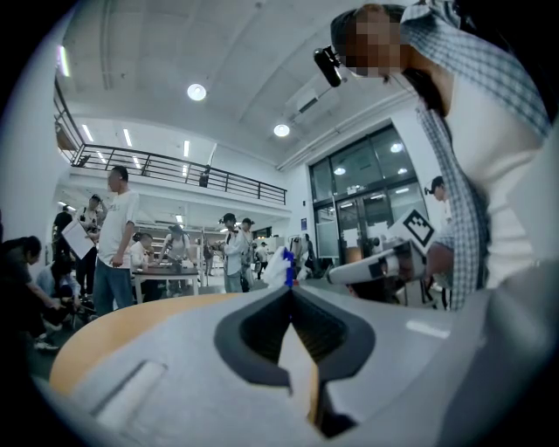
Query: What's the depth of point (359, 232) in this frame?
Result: Approximately 296.6 cm.
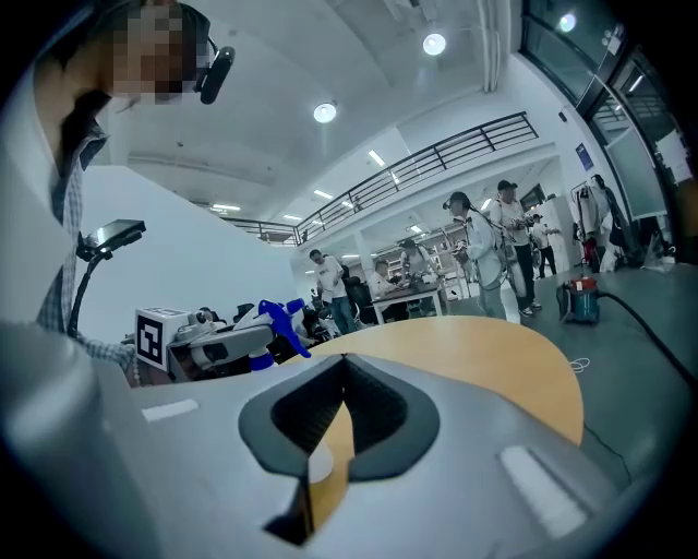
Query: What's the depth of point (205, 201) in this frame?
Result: Approximately 402.0 cm.
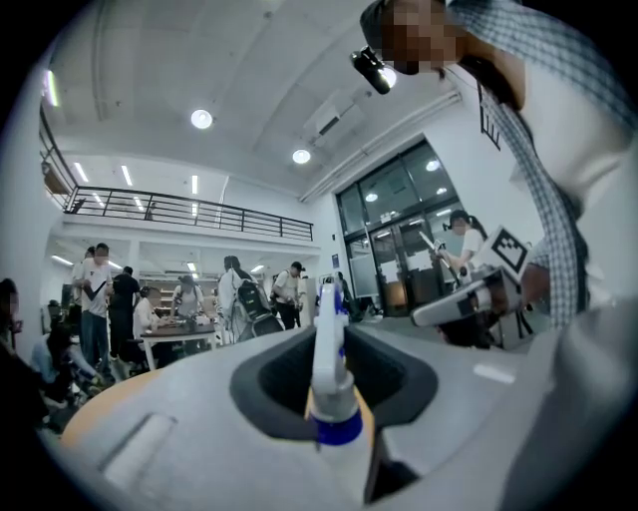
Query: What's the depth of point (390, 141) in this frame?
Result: Approximately 285.1 cm.
